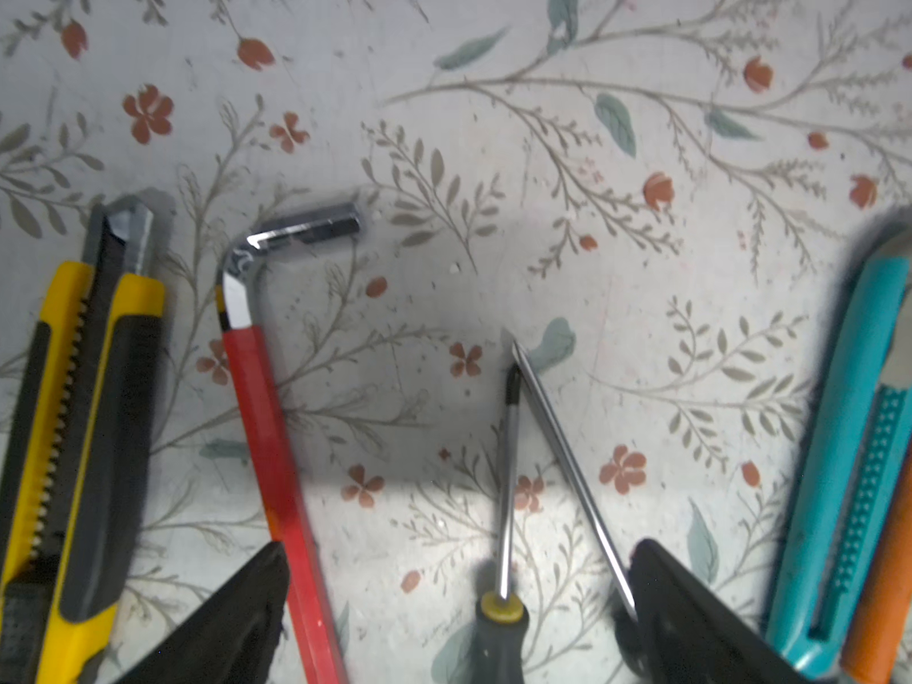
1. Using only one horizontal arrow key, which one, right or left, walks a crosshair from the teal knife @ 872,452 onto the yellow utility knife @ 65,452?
Left.
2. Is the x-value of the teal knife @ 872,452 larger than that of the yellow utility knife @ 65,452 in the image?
Yes.
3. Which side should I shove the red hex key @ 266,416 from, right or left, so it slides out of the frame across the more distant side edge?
Left.
